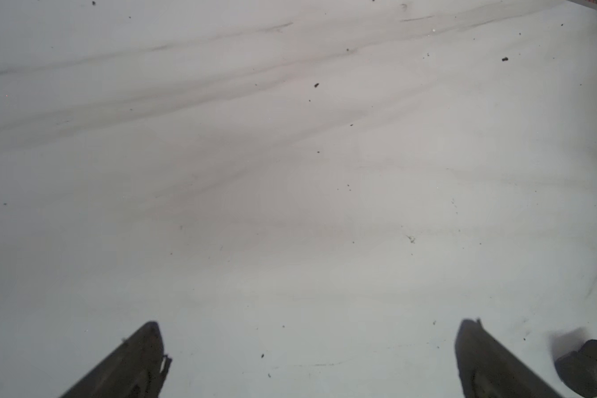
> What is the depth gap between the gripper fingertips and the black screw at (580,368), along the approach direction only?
61 mm
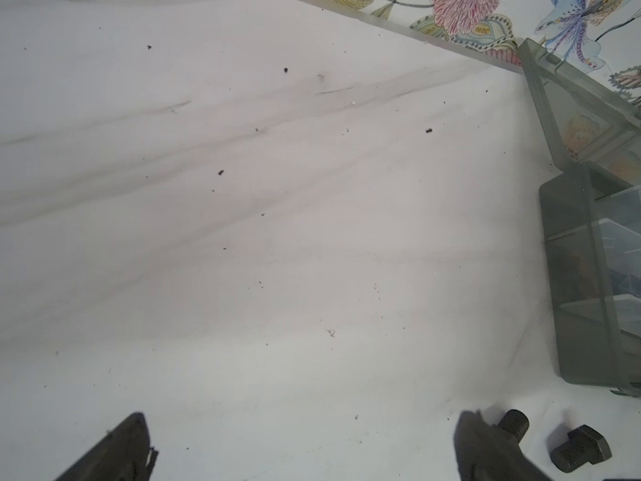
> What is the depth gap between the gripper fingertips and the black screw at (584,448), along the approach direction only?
90 mm
